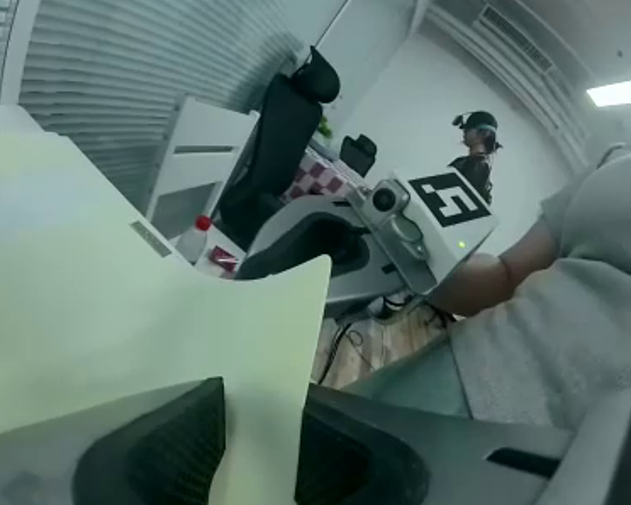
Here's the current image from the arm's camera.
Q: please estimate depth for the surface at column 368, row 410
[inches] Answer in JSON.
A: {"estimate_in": 3}
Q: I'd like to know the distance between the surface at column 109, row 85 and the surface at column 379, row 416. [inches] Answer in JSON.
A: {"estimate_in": 25}
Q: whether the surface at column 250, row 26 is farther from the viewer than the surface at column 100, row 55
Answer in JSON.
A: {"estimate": true}
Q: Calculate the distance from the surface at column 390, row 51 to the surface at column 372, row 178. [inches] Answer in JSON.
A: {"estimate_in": 62}
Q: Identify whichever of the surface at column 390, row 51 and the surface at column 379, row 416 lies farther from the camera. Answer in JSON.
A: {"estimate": "surface at column 390, row 51"}
